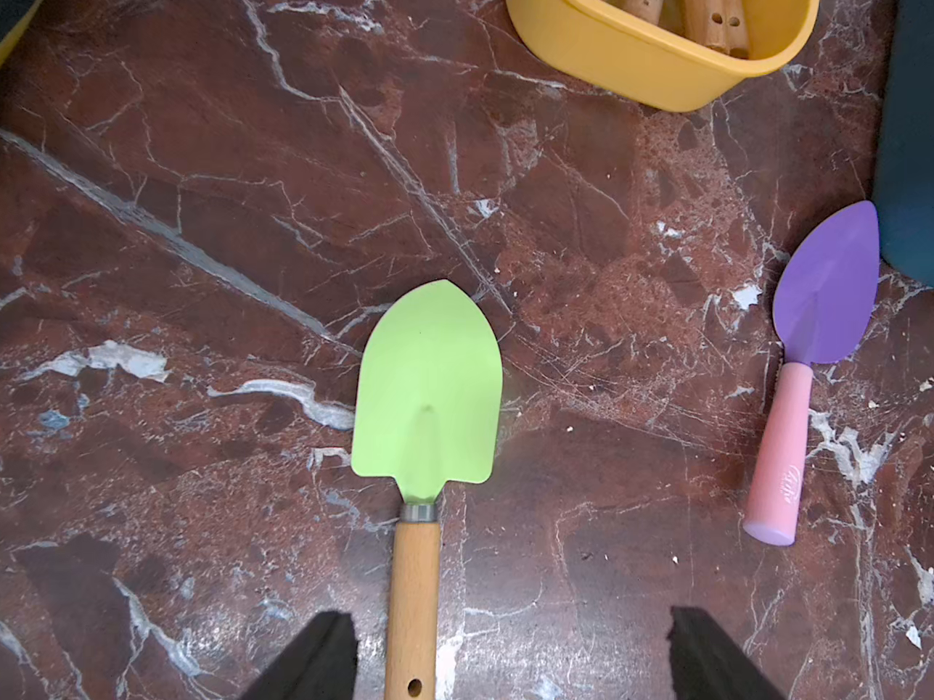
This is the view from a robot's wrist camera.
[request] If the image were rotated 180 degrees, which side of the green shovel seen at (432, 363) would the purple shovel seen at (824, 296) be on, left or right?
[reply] left
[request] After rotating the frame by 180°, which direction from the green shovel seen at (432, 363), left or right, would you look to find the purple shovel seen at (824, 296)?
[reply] left
